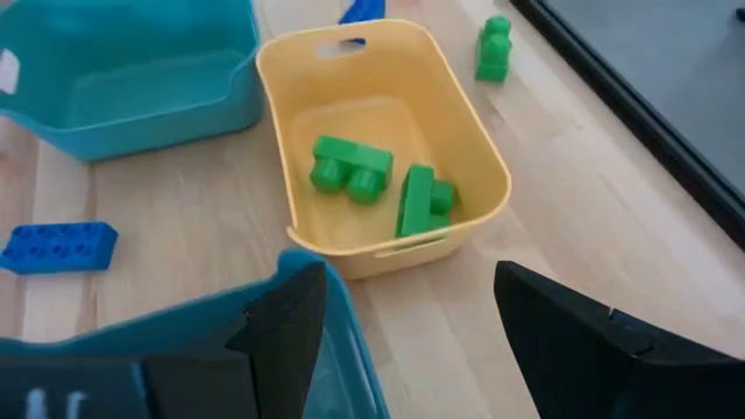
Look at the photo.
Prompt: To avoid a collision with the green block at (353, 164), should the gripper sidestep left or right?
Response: right

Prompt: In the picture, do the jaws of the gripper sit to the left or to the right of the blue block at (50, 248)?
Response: right

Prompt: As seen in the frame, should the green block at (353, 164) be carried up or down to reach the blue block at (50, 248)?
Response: down

